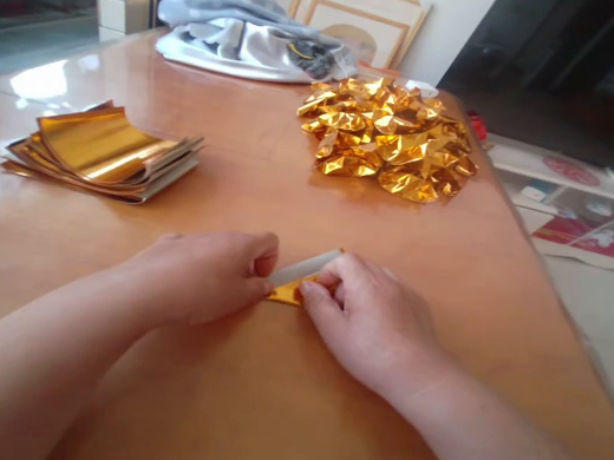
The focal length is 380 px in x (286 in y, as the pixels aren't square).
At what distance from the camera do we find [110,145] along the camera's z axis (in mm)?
415

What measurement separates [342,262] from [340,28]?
1.427m

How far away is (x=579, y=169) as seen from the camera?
4.791 ft

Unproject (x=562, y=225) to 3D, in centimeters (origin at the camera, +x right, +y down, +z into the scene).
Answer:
(128.9, -2.8, 182.4)

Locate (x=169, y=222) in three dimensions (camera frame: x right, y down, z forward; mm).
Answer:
(-130, -12, 379)

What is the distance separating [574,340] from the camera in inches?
15.72

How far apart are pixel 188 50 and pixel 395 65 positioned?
0.946m

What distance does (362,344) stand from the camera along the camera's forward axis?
28.0cm

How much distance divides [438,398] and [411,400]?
1.6 centimetres

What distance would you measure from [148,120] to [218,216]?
1.285m

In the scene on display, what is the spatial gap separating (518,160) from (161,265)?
154.4cm

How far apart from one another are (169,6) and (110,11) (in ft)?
2.117

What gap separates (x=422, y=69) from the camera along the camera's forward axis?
1.256 meters

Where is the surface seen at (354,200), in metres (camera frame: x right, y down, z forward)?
(0.067, -0.055, 0.513)

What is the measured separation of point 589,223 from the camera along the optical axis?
1.836m

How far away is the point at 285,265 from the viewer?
363 millimetres

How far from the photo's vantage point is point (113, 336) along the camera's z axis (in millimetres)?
217

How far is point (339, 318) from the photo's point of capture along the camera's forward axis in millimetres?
301
